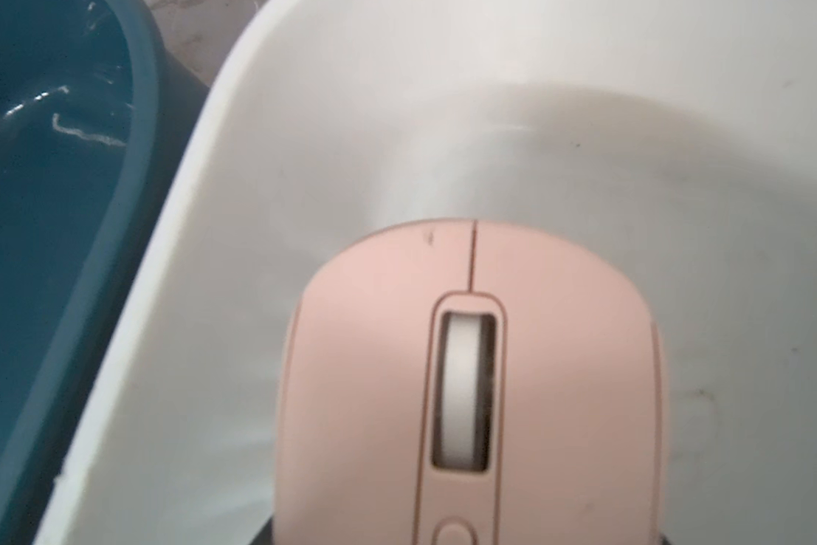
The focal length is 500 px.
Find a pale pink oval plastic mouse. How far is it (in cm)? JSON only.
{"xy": [472, 405], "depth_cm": 6.8}
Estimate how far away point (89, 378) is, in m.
0.09
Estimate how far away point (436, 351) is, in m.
0.07
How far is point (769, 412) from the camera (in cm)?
11.4
